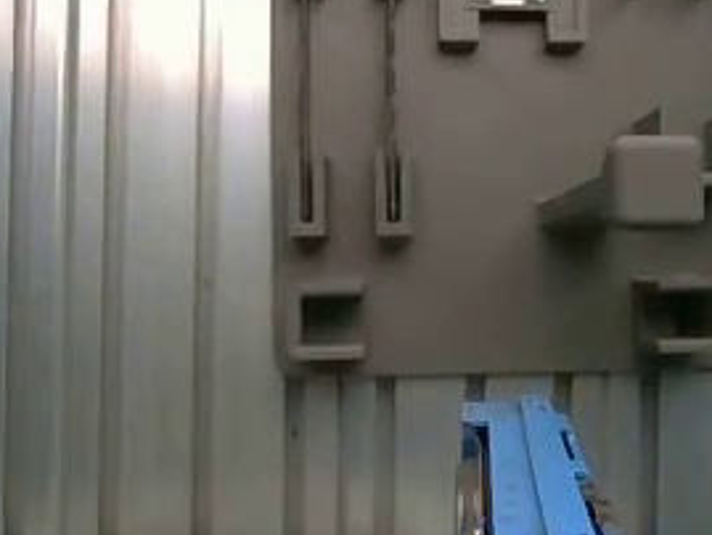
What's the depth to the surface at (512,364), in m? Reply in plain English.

The surface at (512,364) appears at a camera distance of 0.460 m.

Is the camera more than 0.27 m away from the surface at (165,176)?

Yes.

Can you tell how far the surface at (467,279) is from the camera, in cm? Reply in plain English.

The camera sees the surface at (467,279) at a depth of 46.1 cm.

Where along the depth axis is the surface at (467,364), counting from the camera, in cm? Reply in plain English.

Seen from the camera, the surface at (467,364) lies at a depth of 46.1 cm.

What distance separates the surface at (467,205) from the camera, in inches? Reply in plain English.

The z-distance from the camera to the surface at (467,205) is 18.2 in.

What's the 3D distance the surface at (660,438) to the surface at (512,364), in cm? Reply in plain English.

The segment joining the surface at (660,438) and the surface at (512,364) has a length of 7.7 cm.

